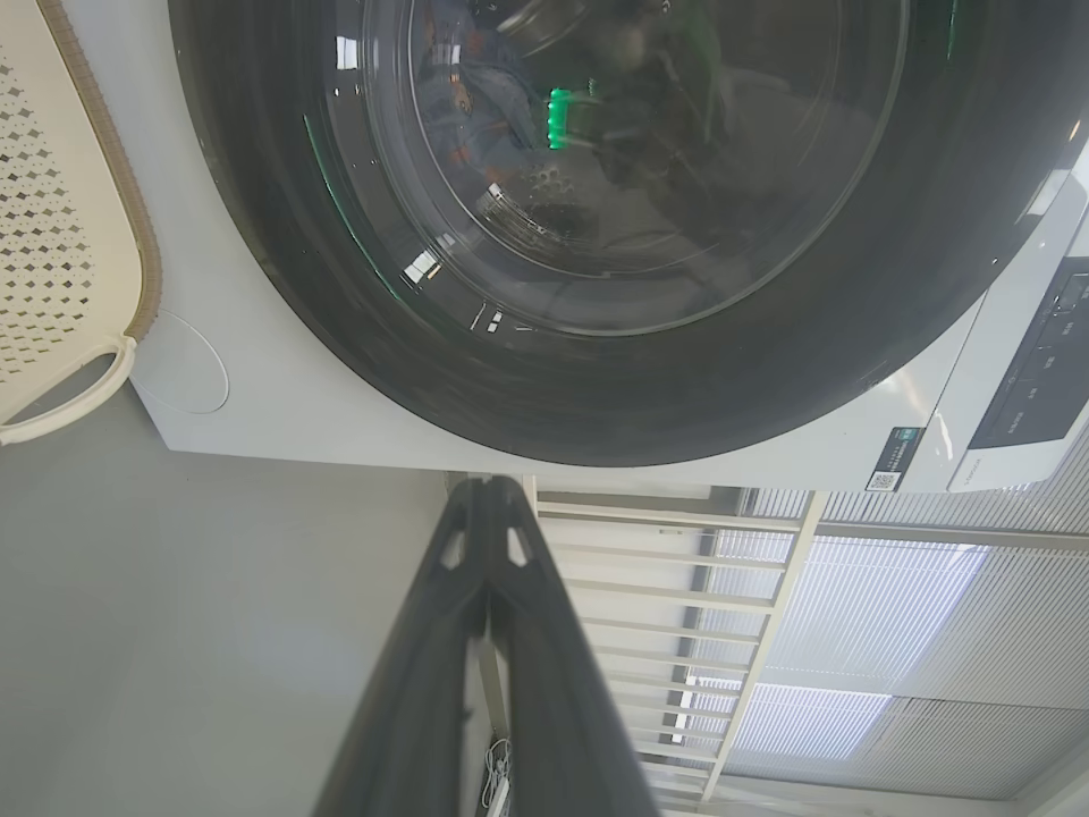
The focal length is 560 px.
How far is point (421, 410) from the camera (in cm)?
39.9
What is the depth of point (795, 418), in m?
0.35
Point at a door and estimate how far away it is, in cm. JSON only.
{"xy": [682, 385], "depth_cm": 36.6}
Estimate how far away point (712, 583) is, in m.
1.52
